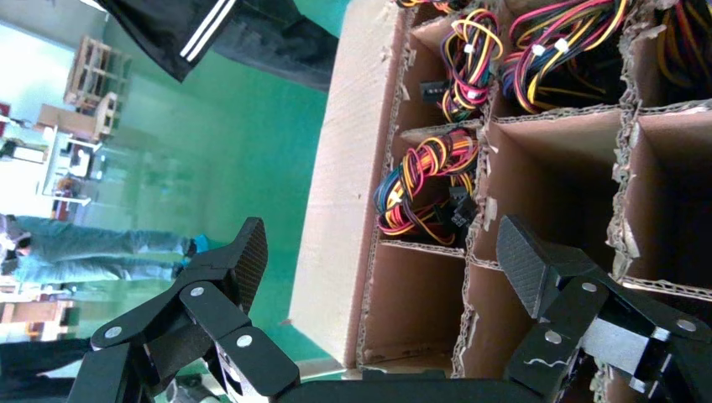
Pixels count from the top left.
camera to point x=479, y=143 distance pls 25.1 centimetres.
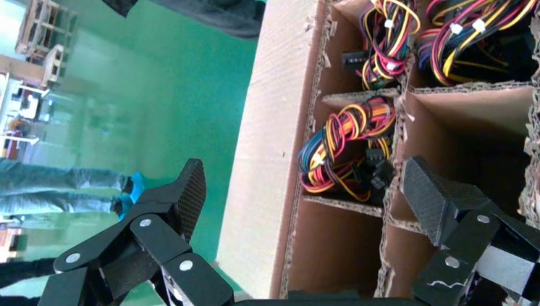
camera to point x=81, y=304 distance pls 7.9 centimetres.
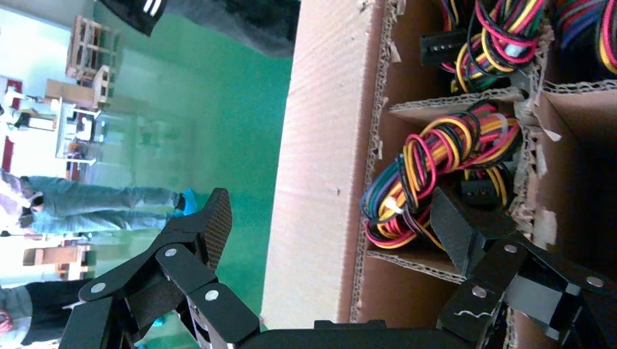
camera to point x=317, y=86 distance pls 25.4 centimetres.
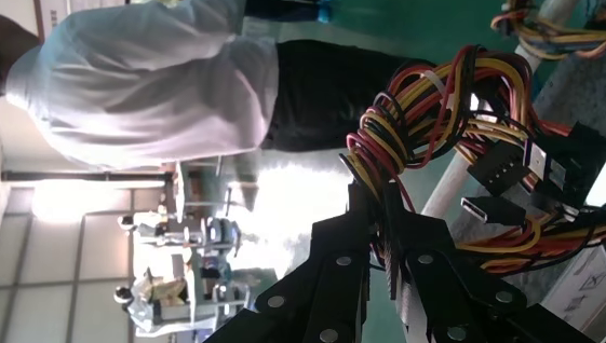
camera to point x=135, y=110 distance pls 93.6 centimetres.
